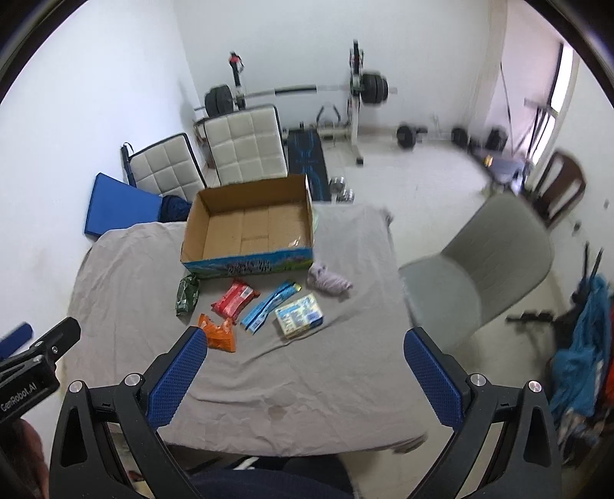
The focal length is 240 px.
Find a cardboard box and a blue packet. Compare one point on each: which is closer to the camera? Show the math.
Cardboard box: pixel (250, 227), depth ≈ 69.4 cm
Blue packet: pixel (256, 316), depth ≈ 55.1 cm
Depths: 55.1 < 69.4
Answer: blue packet
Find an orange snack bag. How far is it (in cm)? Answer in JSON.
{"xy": [220, 336], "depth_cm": 50.6}
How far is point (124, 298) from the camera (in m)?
0.595
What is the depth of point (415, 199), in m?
1.722
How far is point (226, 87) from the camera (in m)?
1.477
